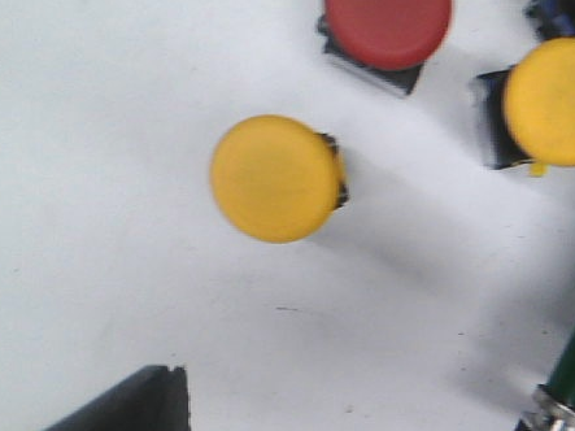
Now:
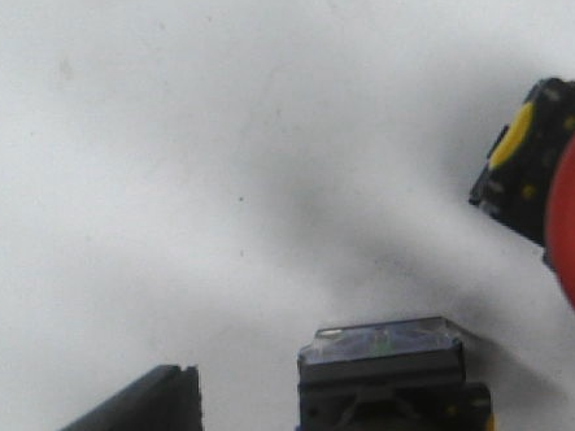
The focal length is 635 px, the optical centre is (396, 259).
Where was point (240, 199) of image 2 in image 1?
[196, 67]
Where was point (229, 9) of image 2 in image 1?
out of view
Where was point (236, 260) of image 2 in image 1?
[196, 105]
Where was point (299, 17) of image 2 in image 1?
out of view
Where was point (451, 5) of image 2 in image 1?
out of view
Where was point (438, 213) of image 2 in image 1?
[316, 69]
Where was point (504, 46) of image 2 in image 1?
out of view
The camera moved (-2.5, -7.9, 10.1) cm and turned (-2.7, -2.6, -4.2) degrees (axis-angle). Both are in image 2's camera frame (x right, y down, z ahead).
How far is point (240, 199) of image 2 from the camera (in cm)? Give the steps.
Same point in image 1: (196, 67)
Lens distortion: small
Corrected for the turn = (196, 67) rotated by (2.7, 2.6, 4.2) degrees = (240, 23)
Disparity in y = 23 − 199 = -176 px
Pixels from centre = 23 − 259 = -236 px
Depth = (focal length × move down − pixels from centre × move ahead) / disparity = (635 × (-7.9) − (-236) × 10.1) / (-176) = (-5016.5 − (-2383.6)) / (-176) = -2632.9 / (-176) = 15.0 cm
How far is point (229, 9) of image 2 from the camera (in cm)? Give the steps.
Same point in image 1: out of view, so can't triangulate
Depth by eye ≈ 14.5 cm
